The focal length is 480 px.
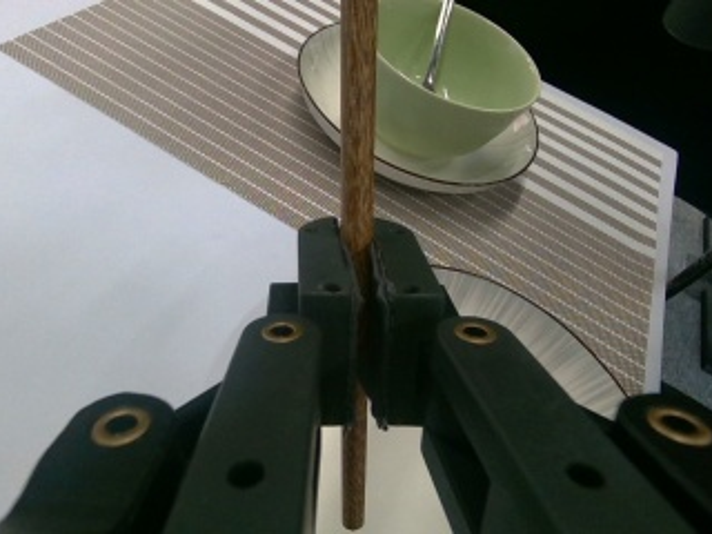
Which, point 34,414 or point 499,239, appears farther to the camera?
point 499,239

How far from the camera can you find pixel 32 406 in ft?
0.609

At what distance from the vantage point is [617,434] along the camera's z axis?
0.064 m

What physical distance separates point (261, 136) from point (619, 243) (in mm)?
267

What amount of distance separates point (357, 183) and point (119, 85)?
0.910ft

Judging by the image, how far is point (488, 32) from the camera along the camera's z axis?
346mm

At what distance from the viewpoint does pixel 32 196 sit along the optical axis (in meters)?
0.239

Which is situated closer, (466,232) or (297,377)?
(297,377)

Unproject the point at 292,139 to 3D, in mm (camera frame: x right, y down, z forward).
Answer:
(-43, -86, 324)

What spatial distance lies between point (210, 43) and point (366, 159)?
0.322m

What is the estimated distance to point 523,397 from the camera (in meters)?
0.064

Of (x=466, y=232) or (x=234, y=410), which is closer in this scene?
(x=234, y=410)

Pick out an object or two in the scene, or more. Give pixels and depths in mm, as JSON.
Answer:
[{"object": "chopstick", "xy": [357, 134], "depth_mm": 92}]

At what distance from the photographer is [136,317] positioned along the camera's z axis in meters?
0.221

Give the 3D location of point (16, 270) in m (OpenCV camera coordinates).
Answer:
(-0.160, 0.002, 0.215)

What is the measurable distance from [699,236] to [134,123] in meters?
1.885

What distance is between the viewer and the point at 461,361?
0.071 meters

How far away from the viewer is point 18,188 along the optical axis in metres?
0.239
